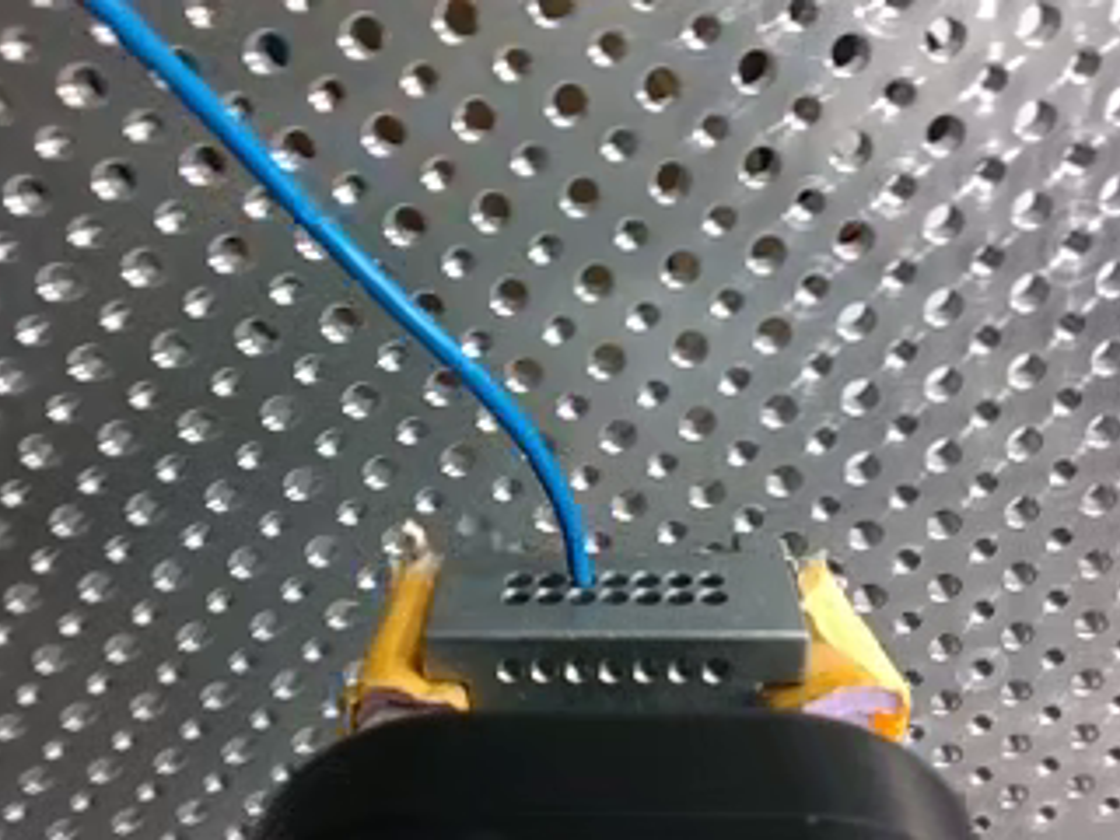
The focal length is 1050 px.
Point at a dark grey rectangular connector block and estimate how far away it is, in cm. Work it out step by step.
Pixel: (684, 635)
Edges: (428, 631), (806, 631)
Apparent size = 806 - 428 = 378 px
Actual size: about 4.1 cm
Depth = focal length * actual size / apparent size = 1050 * 4.1 / 378 = 11.4 cm
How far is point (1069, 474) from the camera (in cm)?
27.4
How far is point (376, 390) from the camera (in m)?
0.257
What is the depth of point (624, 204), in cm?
23.7
